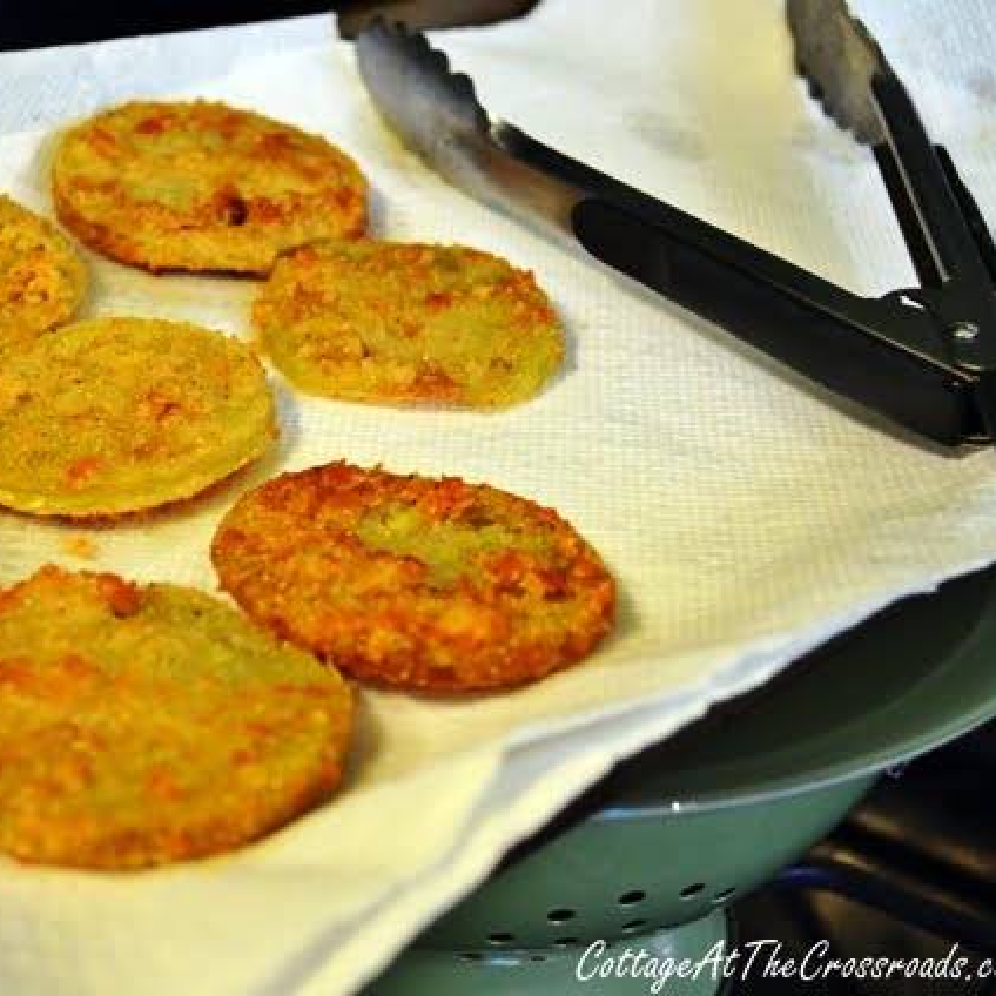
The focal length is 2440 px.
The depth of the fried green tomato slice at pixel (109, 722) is 38 cm.
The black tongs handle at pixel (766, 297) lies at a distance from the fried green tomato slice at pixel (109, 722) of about 17 cm.
